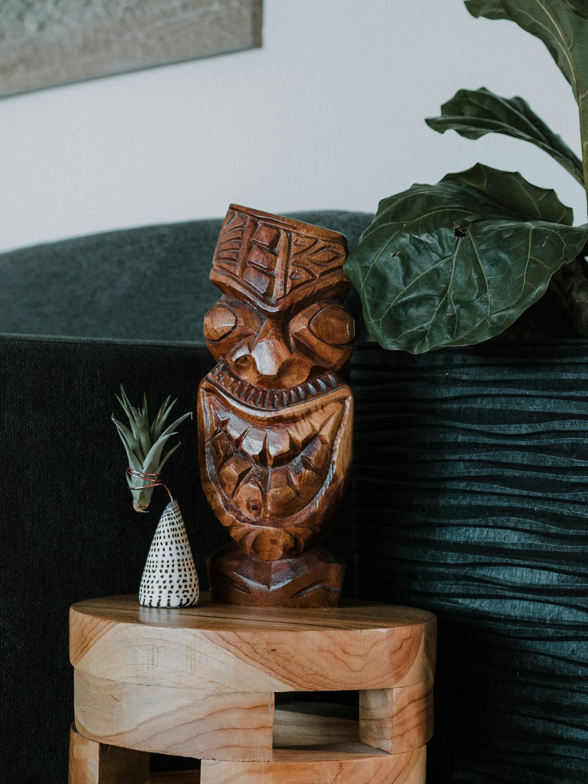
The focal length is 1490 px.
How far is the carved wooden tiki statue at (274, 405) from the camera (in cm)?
132.6
